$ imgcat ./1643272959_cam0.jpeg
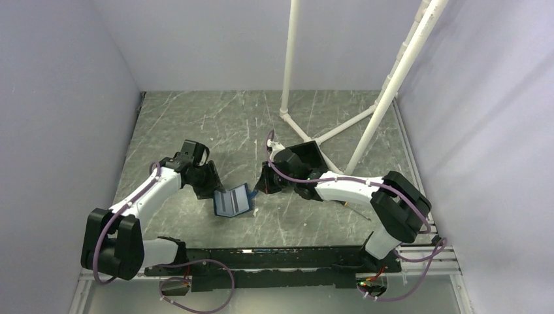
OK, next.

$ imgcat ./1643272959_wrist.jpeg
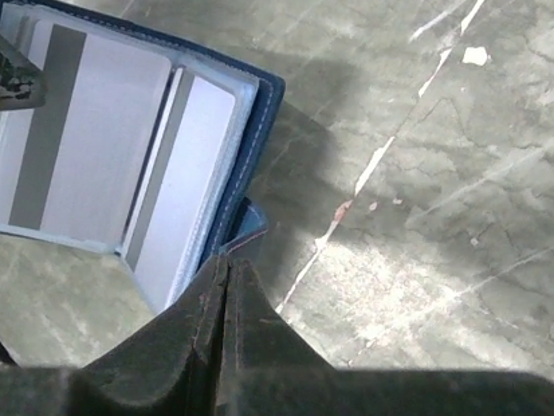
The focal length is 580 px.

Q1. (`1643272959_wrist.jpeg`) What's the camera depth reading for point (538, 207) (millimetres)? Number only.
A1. 184

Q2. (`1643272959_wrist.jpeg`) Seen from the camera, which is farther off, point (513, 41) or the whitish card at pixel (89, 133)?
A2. whitish card at pixel (89, 133)

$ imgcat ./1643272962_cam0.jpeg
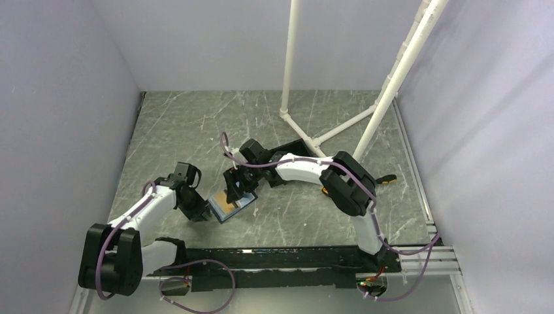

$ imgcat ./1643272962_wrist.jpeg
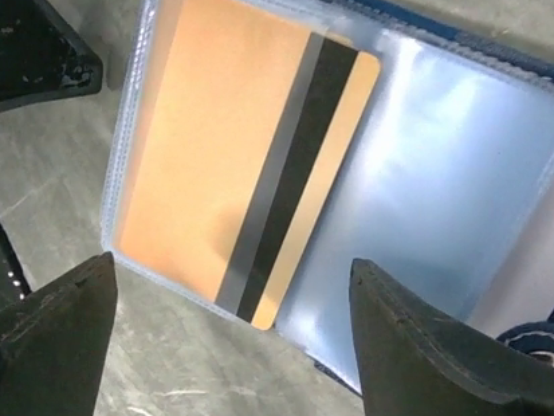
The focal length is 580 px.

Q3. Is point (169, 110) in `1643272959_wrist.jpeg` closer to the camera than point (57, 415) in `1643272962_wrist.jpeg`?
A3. Nope.

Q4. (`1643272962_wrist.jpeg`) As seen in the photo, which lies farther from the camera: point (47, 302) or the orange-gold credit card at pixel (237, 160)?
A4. orange-gold credit card at pixel (237, 160)

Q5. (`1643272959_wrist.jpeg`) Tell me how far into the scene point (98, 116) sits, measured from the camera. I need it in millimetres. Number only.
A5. 227

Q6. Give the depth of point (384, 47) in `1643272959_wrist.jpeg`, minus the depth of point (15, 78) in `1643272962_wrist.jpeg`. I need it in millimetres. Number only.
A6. 27

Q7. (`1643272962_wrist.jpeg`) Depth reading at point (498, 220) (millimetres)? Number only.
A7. 138

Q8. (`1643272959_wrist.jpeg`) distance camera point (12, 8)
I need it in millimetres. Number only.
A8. 203

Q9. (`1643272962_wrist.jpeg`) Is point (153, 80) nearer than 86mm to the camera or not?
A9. Nope.

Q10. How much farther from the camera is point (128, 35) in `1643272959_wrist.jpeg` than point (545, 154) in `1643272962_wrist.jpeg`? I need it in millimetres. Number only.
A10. 90

